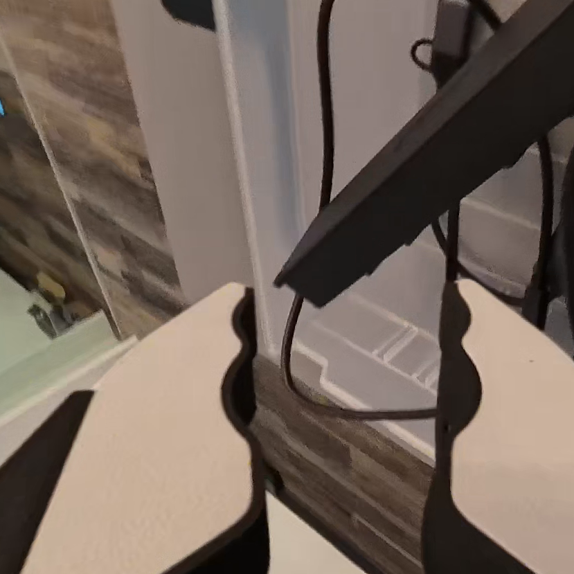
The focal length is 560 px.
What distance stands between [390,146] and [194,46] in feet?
0.757

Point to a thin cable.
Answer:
(325, 91)

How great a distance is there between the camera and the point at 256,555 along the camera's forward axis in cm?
7.2

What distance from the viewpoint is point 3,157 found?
3308mm

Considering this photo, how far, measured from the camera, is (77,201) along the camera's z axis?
2839mm

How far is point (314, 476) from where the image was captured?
2437 mm

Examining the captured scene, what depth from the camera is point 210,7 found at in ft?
1.134

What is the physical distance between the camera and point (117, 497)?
0.247 ft

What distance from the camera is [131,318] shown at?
10.387ft

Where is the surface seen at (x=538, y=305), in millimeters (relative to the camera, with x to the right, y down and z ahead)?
(110, 8, 230)

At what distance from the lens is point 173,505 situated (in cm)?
7.3

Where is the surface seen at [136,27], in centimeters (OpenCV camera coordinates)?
(-9.8, -17.5, 41.2)

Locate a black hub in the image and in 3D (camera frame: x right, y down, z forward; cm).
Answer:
(541, 91), at (6.1, -4.6, 12.8)
